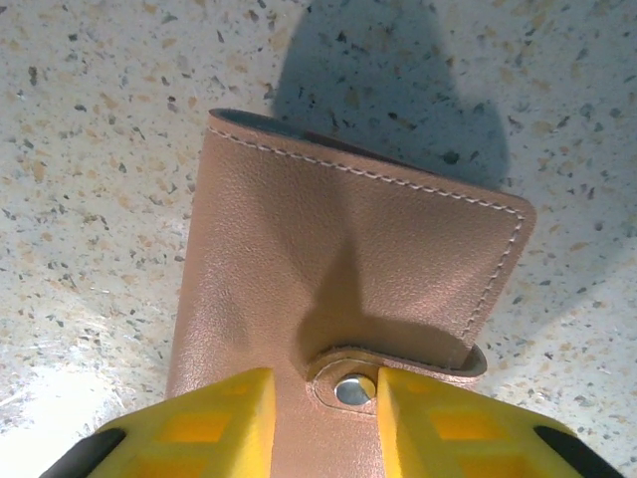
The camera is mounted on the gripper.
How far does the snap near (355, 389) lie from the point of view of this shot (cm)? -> 9.2 centimetres
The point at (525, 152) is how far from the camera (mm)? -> 91 millimetres
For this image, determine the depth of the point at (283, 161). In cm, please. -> 7.5 centimetres
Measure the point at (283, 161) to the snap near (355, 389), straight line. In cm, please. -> 5.5 centimetres
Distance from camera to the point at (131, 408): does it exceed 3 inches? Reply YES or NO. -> YES
